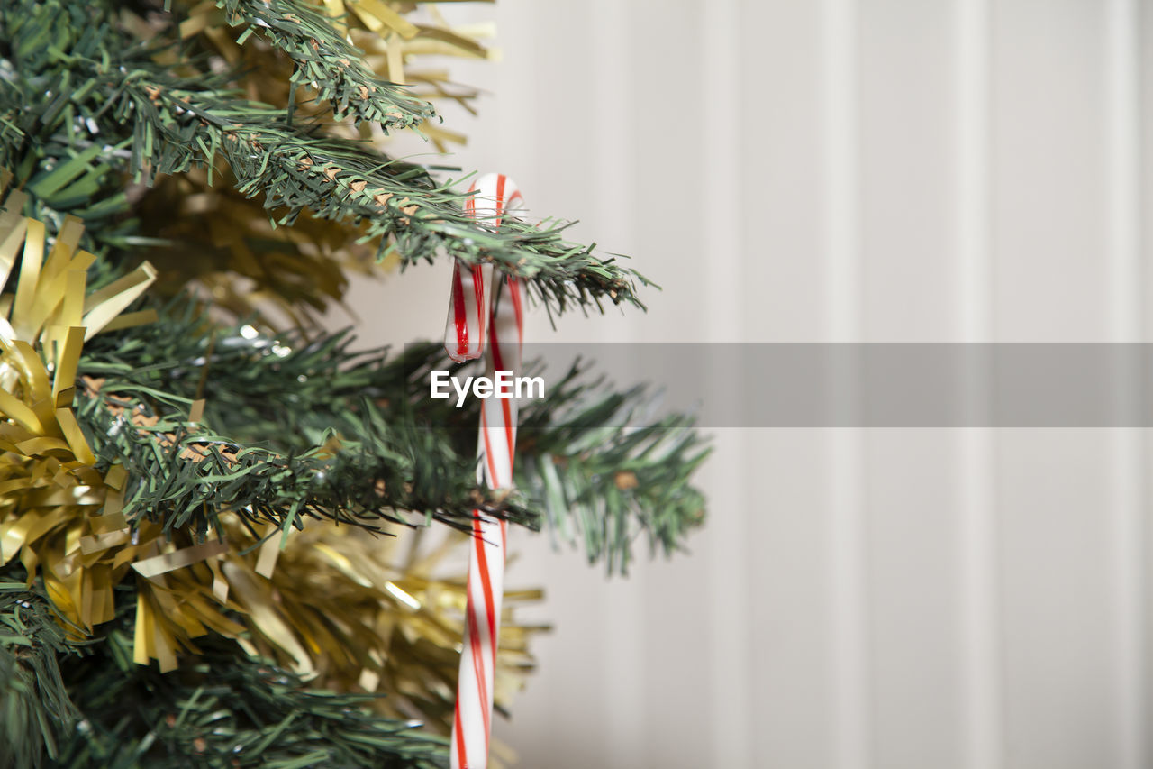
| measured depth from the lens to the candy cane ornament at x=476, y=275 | 0.221 m |
